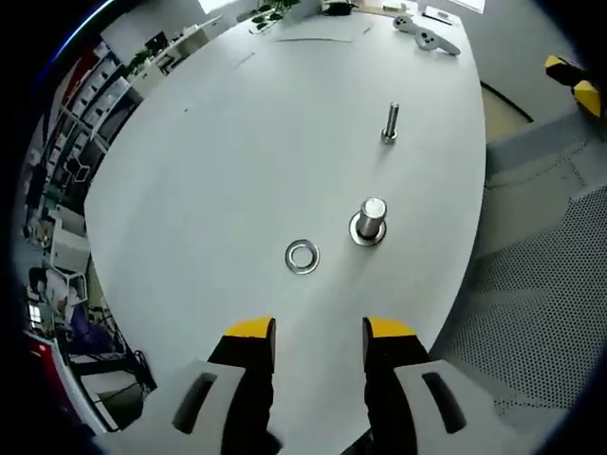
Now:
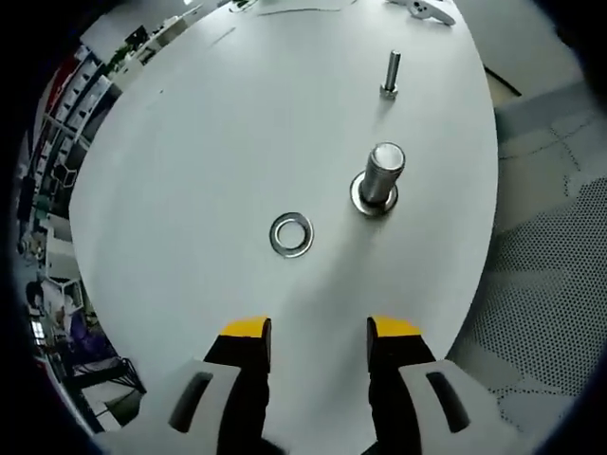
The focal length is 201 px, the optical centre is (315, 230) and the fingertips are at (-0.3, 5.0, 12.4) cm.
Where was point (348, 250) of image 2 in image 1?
[346, 272]
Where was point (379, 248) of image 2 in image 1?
[371, 271]
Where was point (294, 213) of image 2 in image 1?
[304, 240]
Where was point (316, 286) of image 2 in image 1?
[320, 298]
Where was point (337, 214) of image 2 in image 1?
[338, 242]
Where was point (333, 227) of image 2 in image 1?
[335, 252]
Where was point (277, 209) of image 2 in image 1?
[291, 236]
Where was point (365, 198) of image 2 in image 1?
[360, 232]
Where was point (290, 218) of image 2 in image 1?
[301, 244]
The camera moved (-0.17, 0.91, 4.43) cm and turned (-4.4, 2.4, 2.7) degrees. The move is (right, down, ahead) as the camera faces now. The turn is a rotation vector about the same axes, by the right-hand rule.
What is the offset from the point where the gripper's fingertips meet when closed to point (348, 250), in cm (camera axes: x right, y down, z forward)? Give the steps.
In image 1: (346, 272)
Lens distortion: small
With the camera's turn undone = (346, 272) rotated by (4.4, -2.4, -2.7) degrees = (339, 255)
Disparity in x = 339 - 348 = -9 px, too small to triangulate
Estimated depth ~ 15.4 cm
Right of the camera = (x - centre x) * depth / focal length = (348 - 315) * 15.4 / 201 = 2.5 cm
Down from the camera = (y - centre y) * depth / focal length = (250 - 230) * 15.4 / 201 = 1.5 cm
Offset = (right, down, depth) - fingertips = (2.5, 1.5, 15.4) - (-0.3, 5.0, 12.4) = (2.8, -3.5, 3.0) cm
Between the fingers? no
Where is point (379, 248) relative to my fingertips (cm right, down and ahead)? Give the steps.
In image 1: (371, 271)
Lens distortion: small
With the camera's turn undone = (371, 271) rotated by (4.4, -2.4, -2.7) degrees = (363, 252)
Disparity in x = 363 - 379 = -16 px
Pixels from centre = 363 - 315 = 48 px
Depth = (focal length * move right - pixels from centre * move ahead) / disparity = (201 * (-0.17) - 48 * 4.43) / (-16) = (-34.17 - 212.64) / (-16) = -246.81 / (-16) = 15.4 cm
Right of the camera ~ 5.1 cm
Down from the camera ~ 1.5 cm
Offset = (right, down, depth) - fingertips = (5.1, 1.5, 15.4) - (-0.3, 5.0, 12.4) = (5.4, -3.5, 3.0) cm
Between the fingers? no
